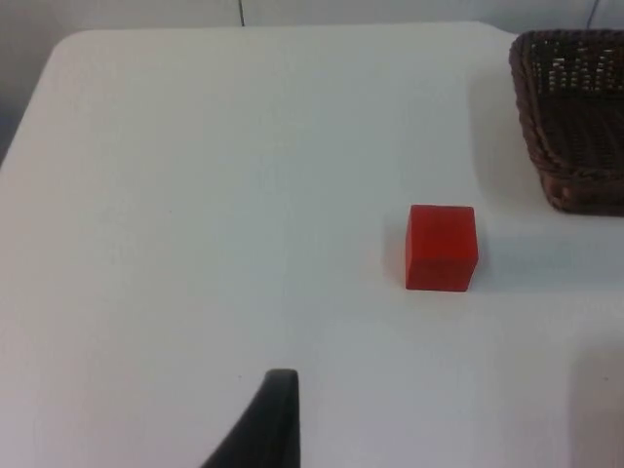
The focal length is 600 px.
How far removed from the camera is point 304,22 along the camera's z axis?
2.273 feet

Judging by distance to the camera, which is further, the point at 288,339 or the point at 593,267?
the point at 593,267

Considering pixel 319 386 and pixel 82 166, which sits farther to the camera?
pixel 82 166

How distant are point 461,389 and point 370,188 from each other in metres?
0.20

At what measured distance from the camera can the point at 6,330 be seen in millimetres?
468

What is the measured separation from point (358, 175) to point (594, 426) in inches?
11.00

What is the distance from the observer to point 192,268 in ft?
1.63

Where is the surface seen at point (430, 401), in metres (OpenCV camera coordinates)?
(0.081, 0.111, 0.425)

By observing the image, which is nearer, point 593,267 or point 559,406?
point 559,406

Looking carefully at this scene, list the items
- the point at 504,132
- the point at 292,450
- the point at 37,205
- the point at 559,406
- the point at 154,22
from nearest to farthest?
the point at 292,450 < the point at 559,406 < the point at 37,205 < the point at 504,132 < the point at 154,22

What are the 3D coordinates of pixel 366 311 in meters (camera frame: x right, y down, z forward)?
(0.040, 0.052, 0.469)

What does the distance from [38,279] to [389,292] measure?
11.30 inches

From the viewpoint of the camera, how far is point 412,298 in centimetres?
47.4

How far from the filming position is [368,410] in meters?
0.42

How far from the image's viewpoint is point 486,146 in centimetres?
57.1

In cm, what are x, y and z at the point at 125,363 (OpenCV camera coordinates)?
(-14.2, 8.8, 44.8)

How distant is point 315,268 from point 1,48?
1.669ft

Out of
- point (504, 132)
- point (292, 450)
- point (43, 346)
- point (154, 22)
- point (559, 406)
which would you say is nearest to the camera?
point (292, 450)

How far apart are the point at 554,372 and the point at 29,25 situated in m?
0.67

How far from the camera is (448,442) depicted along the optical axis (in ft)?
1.34

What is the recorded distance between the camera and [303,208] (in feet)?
1.75

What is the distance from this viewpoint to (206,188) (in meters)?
0.55

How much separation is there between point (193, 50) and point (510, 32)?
366 mm
